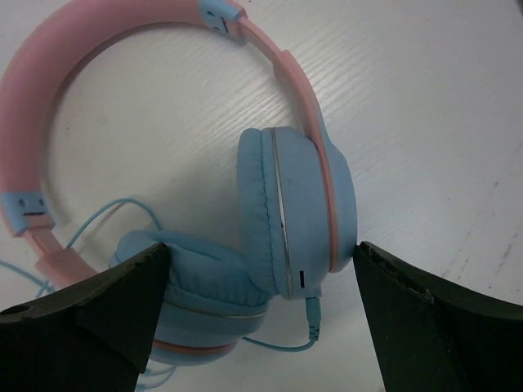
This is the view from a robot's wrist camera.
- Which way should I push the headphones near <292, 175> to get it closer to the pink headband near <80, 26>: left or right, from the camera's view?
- Left
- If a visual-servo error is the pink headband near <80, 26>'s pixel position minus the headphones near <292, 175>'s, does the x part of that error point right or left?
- Left
